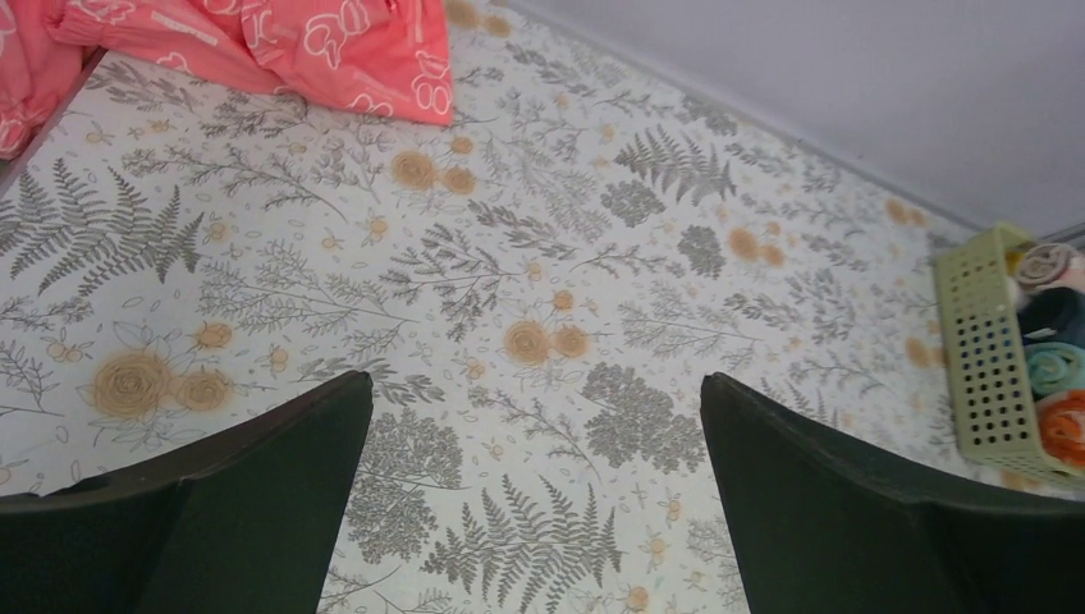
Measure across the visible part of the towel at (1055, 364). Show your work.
True span ≈ 5.4 cm
Endpoints: (1054, 343), (1057, 392)
Span in the image = √((1057 - 1054)² + (392 - 343)²) = 49 px
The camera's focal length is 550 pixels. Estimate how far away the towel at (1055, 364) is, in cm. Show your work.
Distance = focal length × true span / span in the image = 550 × 5.4 / 49 = 60.6 cm
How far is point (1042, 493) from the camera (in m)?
0.651
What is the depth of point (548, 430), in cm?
45.0
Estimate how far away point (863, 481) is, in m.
0.077
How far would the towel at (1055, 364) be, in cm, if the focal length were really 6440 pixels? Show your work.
Distance = focal length × true span / span in the image = 6440 × 5.4 / 49 = 709.7 cm
